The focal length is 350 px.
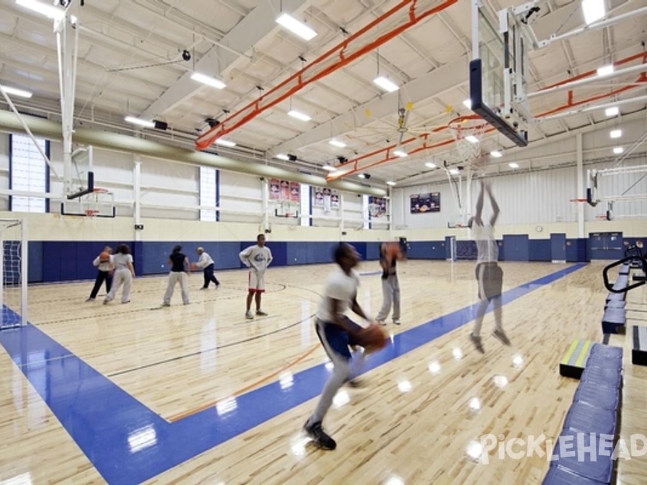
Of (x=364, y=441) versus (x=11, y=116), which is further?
(x=11, y=116)

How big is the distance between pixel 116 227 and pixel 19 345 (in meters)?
11.8

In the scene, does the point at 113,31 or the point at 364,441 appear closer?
the point at 364,441

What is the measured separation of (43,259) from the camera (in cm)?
1448

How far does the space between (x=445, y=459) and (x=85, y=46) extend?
13.4 meters

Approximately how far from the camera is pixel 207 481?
2231 mm

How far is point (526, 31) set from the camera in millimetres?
4580

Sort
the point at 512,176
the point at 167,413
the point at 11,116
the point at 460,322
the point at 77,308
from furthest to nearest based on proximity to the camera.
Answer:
the point at 512,176 → the point at 11,116 → the point at 77,308 → the point at 460,322 → the point at 167,413

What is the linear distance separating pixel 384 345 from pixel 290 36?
34.7ft

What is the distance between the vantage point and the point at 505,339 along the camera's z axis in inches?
168

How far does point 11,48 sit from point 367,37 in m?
10.4

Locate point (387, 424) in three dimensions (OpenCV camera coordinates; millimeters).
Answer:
(535, 1506, 2904)

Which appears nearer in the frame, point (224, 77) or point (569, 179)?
point (224, 77)

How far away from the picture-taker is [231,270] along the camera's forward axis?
20.2 meters

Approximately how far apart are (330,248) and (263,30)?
16777 millimetres

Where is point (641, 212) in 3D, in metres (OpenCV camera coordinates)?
(18.18, -1.71, 19.55)

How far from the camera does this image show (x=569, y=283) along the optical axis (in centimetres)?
1190

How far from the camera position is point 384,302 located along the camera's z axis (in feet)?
20.5

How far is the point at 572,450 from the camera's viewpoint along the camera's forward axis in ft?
6.82

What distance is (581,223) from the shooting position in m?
21.1

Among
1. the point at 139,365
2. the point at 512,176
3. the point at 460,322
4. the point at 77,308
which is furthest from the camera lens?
the point at 512,176

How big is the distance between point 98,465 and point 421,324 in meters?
5.14

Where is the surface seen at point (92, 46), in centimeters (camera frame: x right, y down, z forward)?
(-681, -578, 1059)
